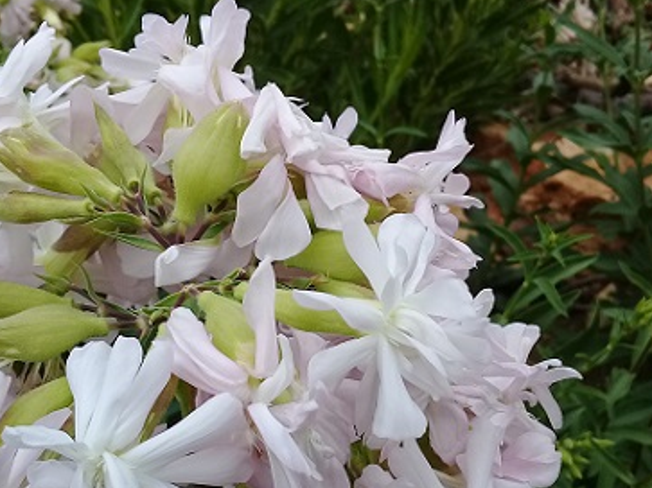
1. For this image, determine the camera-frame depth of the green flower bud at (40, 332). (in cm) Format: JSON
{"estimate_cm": 27.5}
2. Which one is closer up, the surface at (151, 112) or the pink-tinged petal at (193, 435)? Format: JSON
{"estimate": "pink-tinged petal at (193, 435)"}
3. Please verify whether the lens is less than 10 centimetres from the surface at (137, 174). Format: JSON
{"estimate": false}
